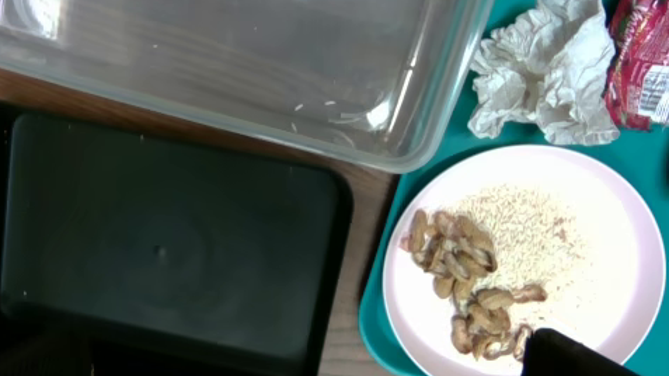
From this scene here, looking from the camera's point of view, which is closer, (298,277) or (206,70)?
(206,70)

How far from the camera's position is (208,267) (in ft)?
1.120

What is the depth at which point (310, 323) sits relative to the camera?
0.348 metres

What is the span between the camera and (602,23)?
0.870ft

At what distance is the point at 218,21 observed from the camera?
0.310 meters

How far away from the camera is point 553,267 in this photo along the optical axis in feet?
1.067

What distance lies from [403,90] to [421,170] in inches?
2.23

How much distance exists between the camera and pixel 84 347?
0.300ft

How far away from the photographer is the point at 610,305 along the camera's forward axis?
0.331 m

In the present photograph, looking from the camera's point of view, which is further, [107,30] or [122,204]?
[122,204]

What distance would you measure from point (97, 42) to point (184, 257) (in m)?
0.168

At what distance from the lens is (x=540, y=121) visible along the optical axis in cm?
28.0

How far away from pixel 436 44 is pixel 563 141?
100 mm

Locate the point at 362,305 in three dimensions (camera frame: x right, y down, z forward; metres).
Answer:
(0.020, 0.086, 0.336)

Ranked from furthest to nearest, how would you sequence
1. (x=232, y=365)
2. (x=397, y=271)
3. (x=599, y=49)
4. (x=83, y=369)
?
(x=232, y=365), (x=397, y=271), (x=599, y=49), (x=83, y=369)

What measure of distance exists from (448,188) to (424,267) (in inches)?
2.31

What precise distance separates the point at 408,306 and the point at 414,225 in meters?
0.061

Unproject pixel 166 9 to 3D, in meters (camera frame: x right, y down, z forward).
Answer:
(-0.117, -0.125, 0.309)

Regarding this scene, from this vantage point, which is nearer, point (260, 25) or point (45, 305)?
point (260, 25)

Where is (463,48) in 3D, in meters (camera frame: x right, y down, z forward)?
(0.060, -0.065, 0.217)

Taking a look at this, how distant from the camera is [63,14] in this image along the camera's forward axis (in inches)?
12.20

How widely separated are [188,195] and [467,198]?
20.1 centimetres

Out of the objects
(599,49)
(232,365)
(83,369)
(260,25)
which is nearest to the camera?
(83,369)
